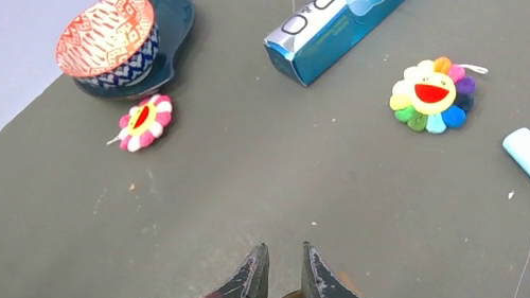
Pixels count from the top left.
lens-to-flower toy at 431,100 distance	362 mm
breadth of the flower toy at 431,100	65 mm
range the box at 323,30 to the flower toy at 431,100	125 mm
